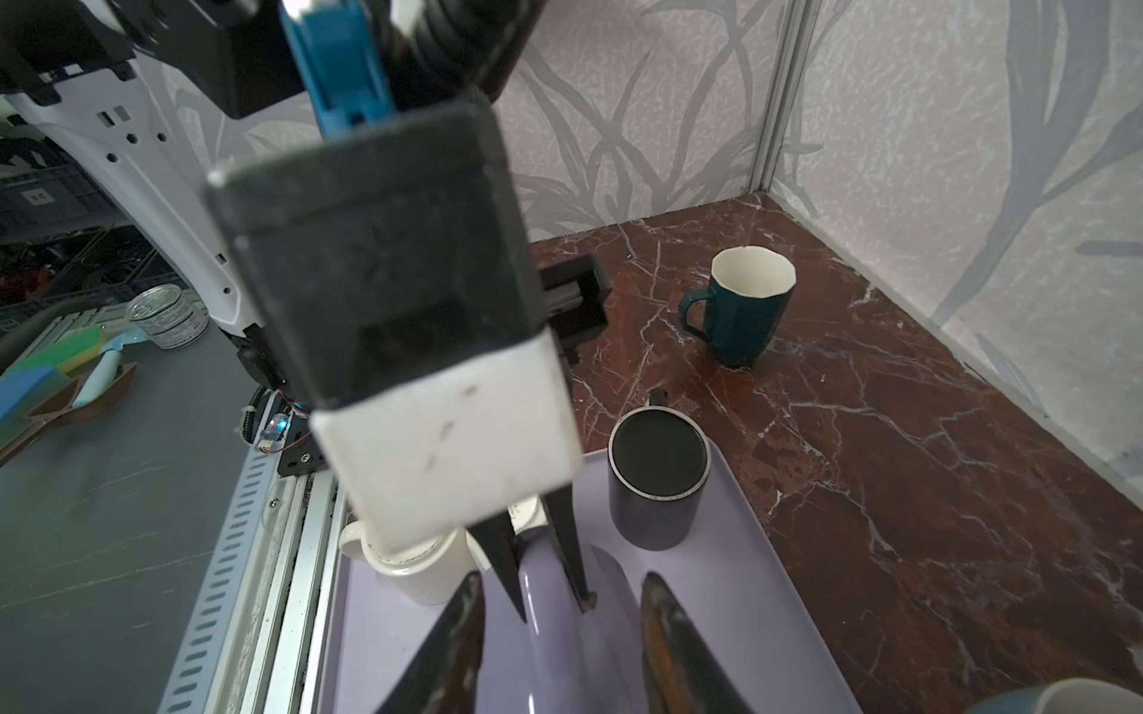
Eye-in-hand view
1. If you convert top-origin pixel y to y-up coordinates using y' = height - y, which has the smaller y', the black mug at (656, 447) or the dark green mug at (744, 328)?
the black mug
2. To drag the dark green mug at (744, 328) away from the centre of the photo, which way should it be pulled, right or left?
right
